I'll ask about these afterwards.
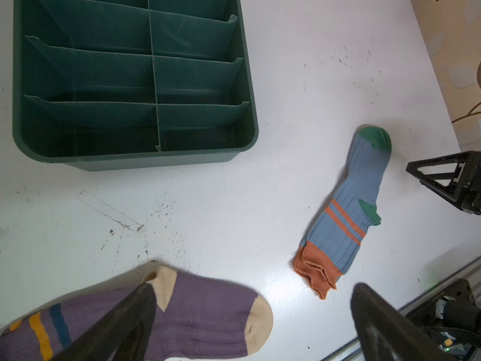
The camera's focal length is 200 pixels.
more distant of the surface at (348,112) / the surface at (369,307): surface at (348,112)
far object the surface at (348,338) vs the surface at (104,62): surface at (348,338)
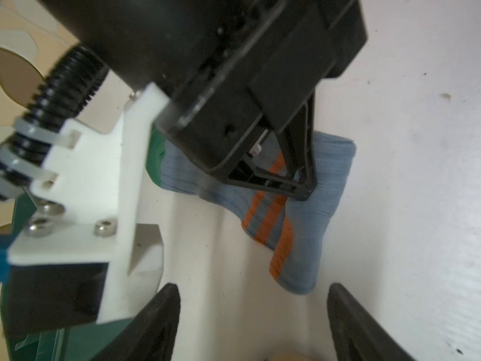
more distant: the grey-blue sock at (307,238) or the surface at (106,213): grey-blue sock at (307,238)
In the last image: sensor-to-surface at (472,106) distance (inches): 4.1
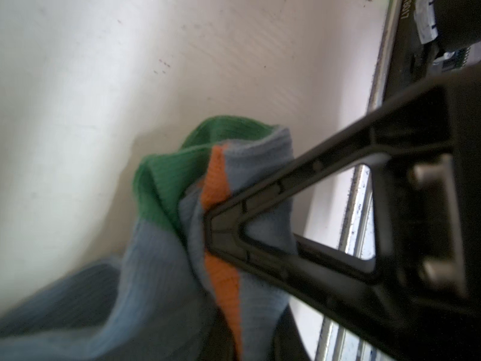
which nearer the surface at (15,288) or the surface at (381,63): surface at (15,288)
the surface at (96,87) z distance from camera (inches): 2.9
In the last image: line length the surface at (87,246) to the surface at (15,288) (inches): 0.8
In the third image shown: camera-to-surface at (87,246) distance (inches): 3.0
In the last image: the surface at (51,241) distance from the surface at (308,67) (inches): 5.6
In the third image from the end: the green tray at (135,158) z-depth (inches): 8.9
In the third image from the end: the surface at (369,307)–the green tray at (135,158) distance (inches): 9.2
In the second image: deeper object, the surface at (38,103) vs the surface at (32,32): surface at (32,32)
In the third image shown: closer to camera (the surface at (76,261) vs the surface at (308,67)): surface at (76,261)
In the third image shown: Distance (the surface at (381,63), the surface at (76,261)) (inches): 8.7
